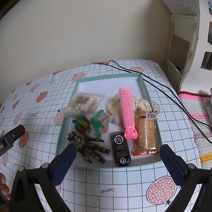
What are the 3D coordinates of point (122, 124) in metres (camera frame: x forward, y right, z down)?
(0.242, 0.041, 0.045)

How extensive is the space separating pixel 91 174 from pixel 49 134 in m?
0.179

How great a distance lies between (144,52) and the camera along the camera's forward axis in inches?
18.27

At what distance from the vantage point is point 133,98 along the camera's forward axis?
9.14 inches

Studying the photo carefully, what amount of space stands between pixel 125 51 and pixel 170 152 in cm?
53.2

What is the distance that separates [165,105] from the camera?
26.0cm

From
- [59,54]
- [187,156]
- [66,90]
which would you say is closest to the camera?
[187,156]

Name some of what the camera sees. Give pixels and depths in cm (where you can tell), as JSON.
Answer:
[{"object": "pastel twisted hair tie", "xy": [109, 119]}, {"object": "shallow mint-green rectangular tray", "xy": [63, 130], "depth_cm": 23.9}, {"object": "black toy car marked CS", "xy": [120, 149], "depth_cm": 17.6}, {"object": "stand", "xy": [209, 111]}, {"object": "small multicoloured block toy", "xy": [82, 125], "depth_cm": 21.6}, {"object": "translucent green lizard toy", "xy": [97, 124], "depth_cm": 22.6}]

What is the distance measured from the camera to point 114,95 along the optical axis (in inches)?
12.26

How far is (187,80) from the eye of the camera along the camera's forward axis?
0.242 m

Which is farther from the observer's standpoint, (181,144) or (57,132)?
(57,132)

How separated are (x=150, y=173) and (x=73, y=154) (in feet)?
0.532

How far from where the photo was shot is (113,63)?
18.44 inches

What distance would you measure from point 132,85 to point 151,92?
0.068 metres

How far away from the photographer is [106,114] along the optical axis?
23.1 cm

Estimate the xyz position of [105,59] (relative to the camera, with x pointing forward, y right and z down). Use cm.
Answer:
(52.2, -1.1, -26.5)

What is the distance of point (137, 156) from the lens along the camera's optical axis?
18.4 cm

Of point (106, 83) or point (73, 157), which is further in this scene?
point (106, 83)
